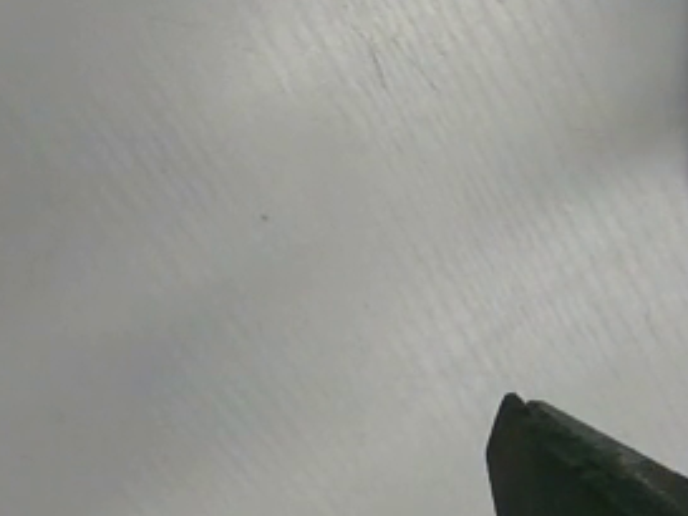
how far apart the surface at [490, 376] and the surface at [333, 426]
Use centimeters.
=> 4.5 cm
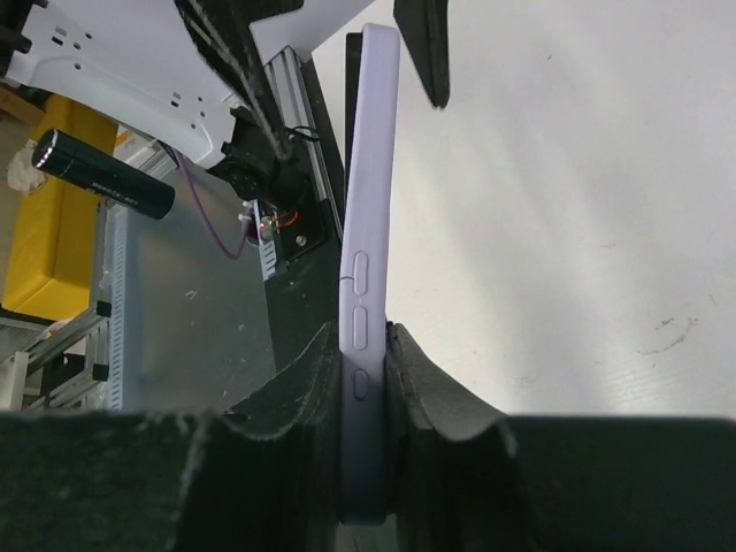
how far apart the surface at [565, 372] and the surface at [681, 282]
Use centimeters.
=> 11.4 cm
